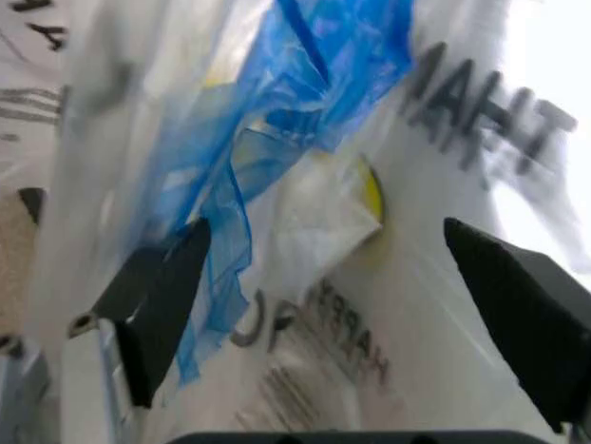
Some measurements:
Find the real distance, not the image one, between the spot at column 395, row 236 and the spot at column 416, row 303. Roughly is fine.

Approximately 4 cm.

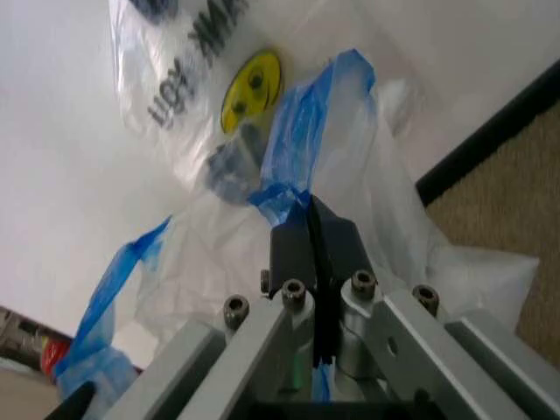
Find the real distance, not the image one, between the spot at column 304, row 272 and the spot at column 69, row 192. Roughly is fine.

Approximately 60 cm.

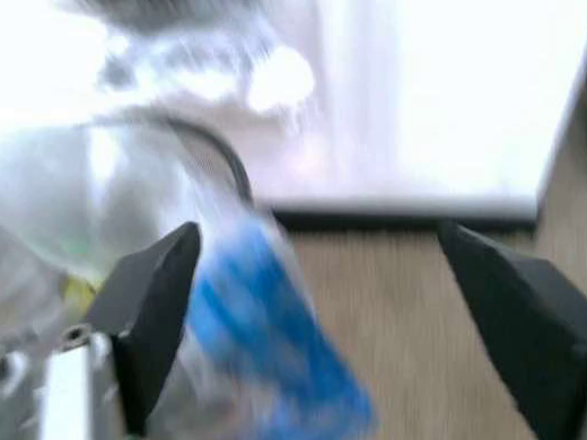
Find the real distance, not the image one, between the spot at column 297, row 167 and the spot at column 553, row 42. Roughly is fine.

Approximately 36 cm.

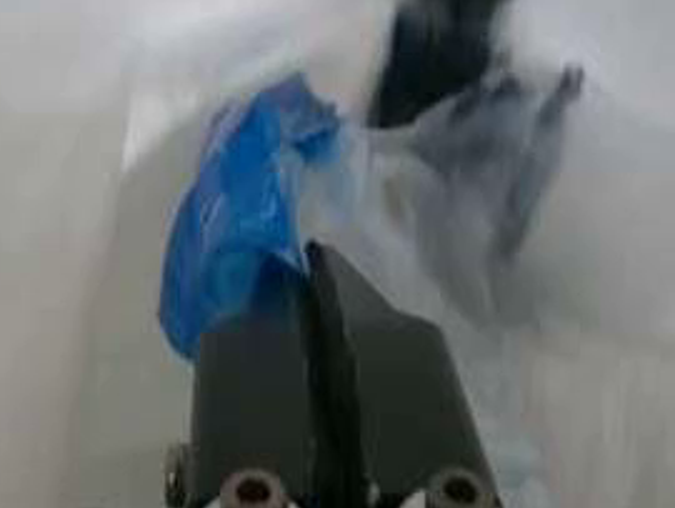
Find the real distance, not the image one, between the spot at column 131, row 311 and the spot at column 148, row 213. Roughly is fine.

Approximately 4 cm.

